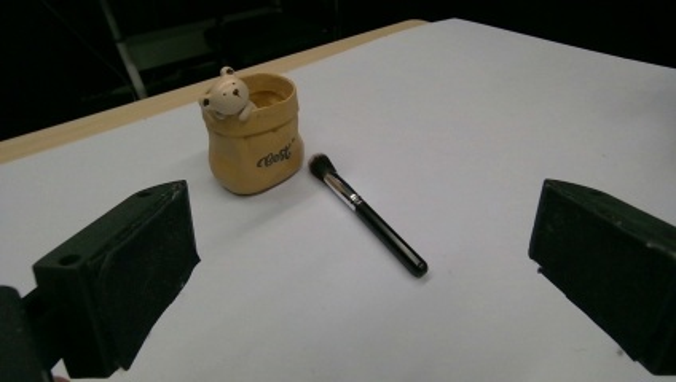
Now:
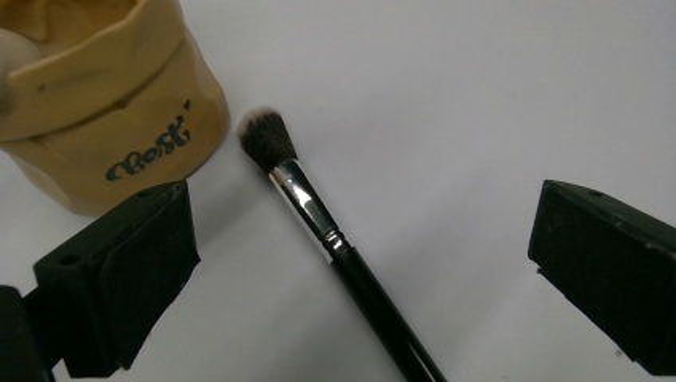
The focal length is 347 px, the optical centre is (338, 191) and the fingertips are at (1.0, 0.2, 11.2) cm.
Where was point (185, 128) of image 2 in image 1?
[290, 150]
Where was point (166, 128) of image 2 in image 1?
[284, 147]
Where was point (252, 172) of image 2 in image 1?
[314, 181]
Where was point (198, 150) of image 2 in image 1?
[291, 166]
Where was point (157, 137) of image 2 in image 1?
[280, 149]
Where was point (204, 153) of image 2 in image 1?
[293, 169]
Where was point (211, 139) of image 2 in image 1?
[296, 163]
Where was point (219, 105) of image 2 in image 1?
[302, 149]
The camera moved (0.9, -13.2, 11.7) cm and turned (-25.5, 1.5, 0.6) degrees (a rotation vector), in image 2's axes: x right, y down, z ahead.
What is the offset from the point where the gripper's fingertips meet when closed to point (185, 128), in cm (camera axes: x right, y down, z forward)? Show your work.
In image 1: (290, 150)
Lens distortion: small
With the camera's turn undone = (290, 150) rotated by (25.5, -1.5, -0.6) degrees = (270, -28)
Shift in y = -28 − 128 = -156 px
Pixels from centre = -28 − 191 = -219 px
Depth = (focal length × move down − pixels from centre × move ahead) ÷ shift = (347 × (-13.2) − (-219) × 11.7) ÷ (-156) = (-4580.4 − (-2562.3)) ÷ (-156) = -2018.1 ÷ (-156) = 12.9 cm
Right of the camera = (x − centre x) × depth ÷ focal length = (185 − 338) × 12.9 ÷ 347 = -5.7 cm
Down from the camera = (y − centre y) × depth ÷ focal length = (128 − 191) × 12.9 ÷ 347 = -2.3 cm
Offset = (right, down, depth) − fingertips = (-5.7, -2.3, 12.9) − (1.0, 0.2, 11.2) = (-6.7, -2.5, 1.7) cm
Between the fingers? no
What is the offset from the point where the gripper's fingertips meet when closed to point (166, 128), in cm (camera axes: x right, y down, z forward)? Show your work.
In image 1: (284, 147)
Lens distortion: small
With the camera's turn undone = (284, 147) rotated by (25.5, -1.5, -0.6) degrees = (262, -32)
Shift in y = -32 − 128 = -160 px
Pixels from centre = -32 − 191 = -223 px
Depth = (focal length × move down − pixels from centre × move ahead) ÷ shift = (347 × (-13.2) − (-223) × 11.7) ÷ (-160) = (-4580.4 − (-2609.1)) ÷ (-160) = -1971.3 ÷ (-160) = 12.3 cm
Right of the camera = (x − centre x) × depth ÷ focal length = (166 − 338) × 12.3 ÷ 347 = -6.1 cm
Down from the camera = (y − centre y) × depth ÷ focal length = (128 − 191) × 12.3 ÷ 347 = -2.2 cm
Offset = (right, down, depth) − fingertips = (-6.1, -2.2, 12.3) − (1.0, 0.2, 11.2) = (-7.1, -2.4, 1.1) cm
Between the fingers? no
